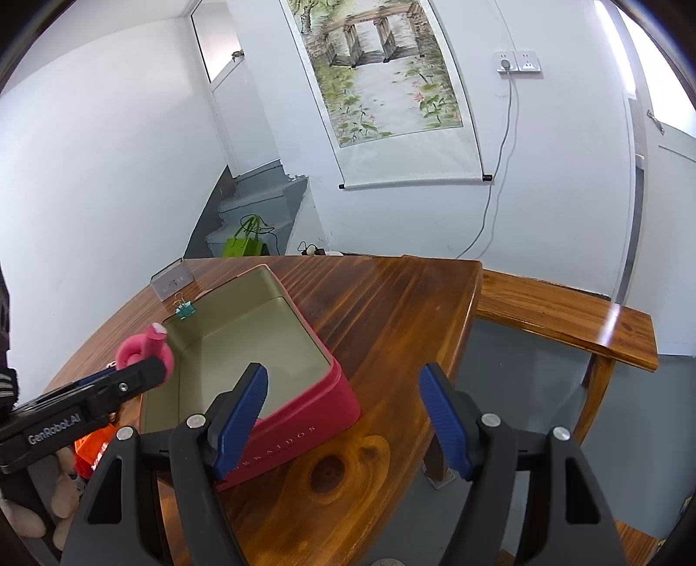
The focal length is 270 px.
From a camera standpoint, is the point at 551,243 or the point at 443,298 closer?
the point at 443,298

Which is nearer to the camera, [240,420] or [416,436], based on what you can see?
[240,420]

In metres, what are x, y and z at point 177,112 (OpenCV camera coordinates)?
(-1.328, -1.487, 1.453)

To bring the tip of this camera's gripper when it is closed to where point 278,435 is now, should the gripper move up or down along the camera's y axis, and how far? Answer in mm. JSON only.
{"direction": "down", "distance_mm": 51}

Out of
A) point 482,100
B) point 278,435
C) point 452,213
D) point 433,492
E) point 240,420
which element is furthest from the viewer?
point 452,213

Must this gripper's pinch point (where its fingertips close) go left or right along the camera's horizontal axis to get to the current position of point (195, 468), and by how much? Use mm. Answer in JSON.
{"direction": "left", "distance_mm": 40}

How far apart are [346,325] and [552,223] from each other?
1011mm

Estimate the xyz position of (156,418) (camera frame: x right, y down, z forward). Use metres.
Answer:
(-0.172, 0.112, 0.185)

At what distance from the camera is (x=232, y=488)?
0.158 m

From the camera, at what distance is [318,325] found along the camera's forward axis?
0.986 feet

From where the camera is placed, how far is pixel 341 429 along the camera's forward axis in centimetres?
18.0

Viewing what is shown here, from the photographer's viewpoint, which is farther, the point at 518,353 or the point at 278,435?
the point at 518,353

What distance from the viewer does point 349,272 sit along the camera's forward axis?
1.251ft

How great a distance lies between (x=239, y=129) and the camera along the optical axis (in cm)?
164.7

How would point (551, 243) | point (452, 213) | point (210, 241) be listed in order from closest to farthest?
point (551, 243), point (452, 213), point (210, 241)

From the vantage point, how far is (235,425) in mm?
77

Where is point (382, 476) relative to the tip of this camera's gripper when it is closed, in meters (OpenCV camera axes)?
(0.025, 0.080, 0.016)

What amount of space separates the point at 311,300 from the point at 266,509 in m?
0.258

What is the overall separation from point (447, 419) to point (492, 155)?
42.07 inches

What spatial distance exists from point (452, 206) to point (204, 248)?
1857 mm

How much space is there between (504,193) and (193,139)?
219.5 cm

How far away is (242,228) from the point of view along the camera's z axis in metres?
1.447

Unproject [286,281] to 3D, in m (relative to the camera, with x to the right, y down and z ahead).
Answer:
(-0.090, -0.025, 0.421)

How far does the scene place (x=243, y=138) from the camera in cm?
168.9

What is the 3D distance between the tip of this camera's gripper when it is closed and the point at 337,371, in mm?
35

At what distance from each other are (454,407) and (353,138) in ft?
4.345

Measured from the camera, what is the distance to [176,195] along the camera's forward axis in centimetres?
167.9
